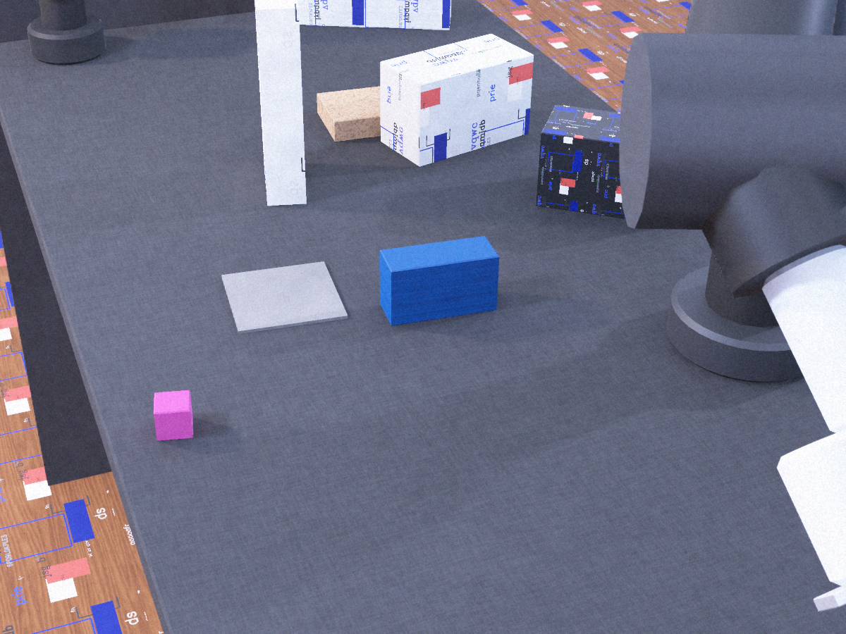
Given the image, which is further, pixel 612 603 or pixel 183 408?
pixel 183 408

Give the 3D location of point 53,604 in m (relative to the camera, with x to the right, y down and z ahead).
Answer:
(-0.499, 0.388, 1.766)

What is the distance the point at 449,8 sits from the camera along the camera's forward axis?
1.548 meters

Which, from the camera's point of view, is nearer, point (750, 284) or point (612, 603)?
point (750, 284)

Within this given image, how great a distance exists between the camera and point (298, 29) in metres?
1.101

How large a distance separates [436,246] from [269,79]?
225 millimetres

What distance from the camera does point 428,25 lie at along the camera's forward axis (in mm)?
1560

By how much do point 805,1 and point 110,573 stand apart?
1431 mm

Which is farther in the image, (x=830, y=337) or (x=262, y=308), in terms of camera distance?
(x=262, y=308)

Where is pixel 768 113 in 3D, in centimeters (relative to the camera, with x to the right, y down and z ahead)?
(15.3, -9.1, 58.0)

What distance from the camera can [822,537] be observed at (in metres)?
0.564

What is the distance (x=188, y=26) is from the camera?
1.562m

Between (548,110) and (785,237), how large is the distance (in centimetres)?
81.4

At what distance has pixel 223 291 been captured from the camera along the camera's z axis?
106.5 centimetres

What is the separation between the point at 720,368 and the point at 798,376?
59 millimetres

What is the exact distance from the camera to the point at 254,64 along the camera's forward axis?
1.467 m

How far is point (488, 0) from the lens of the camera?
3779mm
